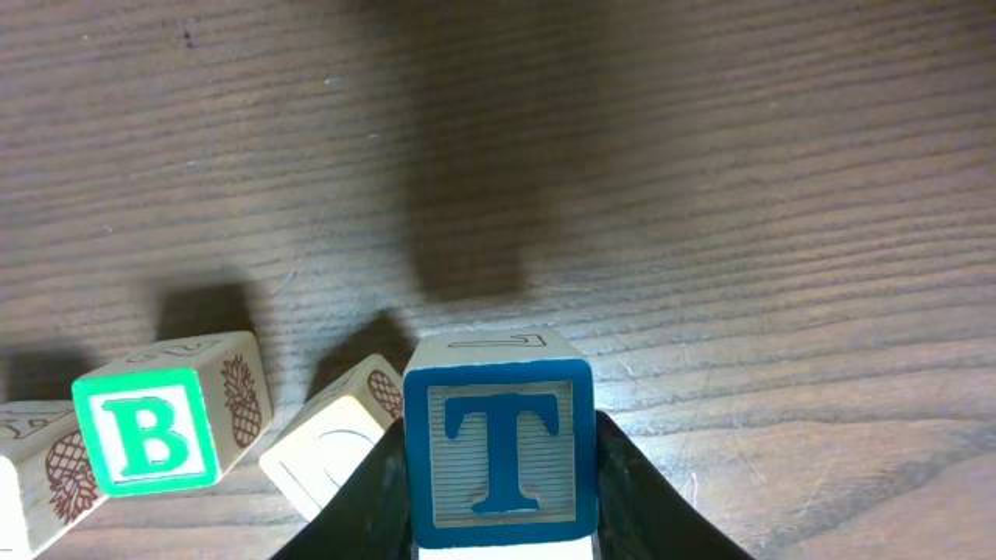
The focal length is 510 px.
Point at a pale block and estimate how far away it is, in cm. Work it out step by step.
Location: (332, 444)
Endpoints: (282, 493), (392, 369)
Span in pixels = √((392 − 282)² + (493 − 369)²) = 166 px
Physical span ≈ 4.0 cm
Depth = focal length × physical span / span in pixels = 510 × 4.0 / 166 = 12.3 cm
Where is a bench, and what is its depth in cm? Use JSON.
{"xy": [747, 185], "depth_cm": 13.6}
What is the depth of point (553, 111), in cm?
13.3
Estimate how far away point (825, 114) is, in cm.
13.3
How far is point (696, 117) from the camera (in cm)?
13.3
